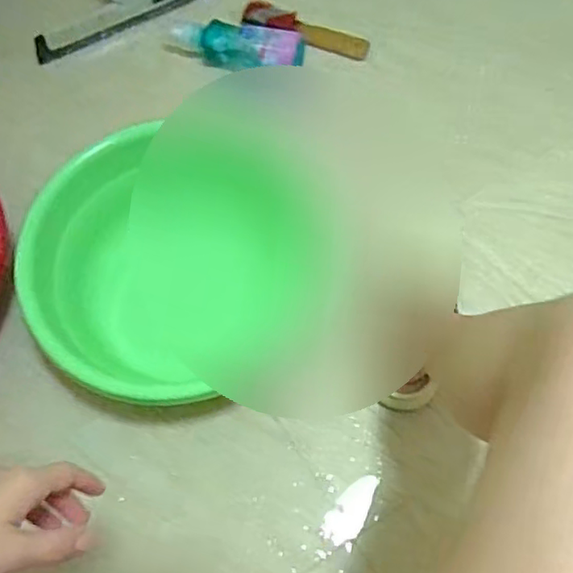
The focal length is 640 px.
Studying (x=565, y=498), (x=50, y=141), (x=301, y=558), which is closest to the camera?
(x=565, y=498)

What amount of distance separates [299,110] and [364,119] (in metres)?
0.125

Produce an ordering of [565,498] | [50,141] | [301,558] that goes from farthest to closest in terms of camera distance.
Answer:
[50,141], [301,558], [565,498]

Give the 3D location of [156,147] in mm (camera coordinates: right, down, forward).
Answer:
(-183, -195, 904)

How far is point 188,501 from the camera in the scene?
80.9cm

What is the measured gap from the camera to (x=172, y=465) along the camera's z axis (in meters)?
0.815

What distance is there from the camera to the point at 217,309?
1.026 metres

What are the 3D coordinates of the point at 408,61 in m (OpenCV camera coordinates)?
(0.206, -0.378, 1.082)

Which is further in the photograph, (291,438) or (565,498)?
(291,438)

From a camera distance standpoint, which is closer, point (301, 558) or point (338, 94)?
point (301, 558)

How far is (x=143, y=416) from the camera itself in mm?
813

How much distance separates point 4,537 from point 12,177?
28.30 inches

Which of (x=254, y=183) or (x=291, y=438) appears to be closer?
(x=291, y=438)

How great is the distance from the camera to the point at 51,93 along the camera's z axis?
994mm

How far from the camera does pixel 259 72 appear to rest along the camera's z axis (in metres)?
0.959

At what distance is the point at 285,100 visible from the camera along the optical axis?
1000 millimetres

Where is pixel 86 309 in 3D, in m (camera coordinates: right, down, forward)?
(-0.266, 0.030, 0.846)

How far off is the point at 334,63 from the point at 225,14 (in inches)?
8.32

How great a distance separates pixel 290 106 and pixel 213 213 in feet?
0.679

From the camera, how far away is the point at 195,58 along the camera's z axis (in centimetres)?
97.9

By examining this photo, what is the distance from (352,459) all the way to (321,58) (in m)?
0.607

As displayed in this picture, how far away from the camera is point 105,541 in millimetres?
779

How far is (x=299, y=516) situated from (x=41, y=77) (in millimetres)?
752
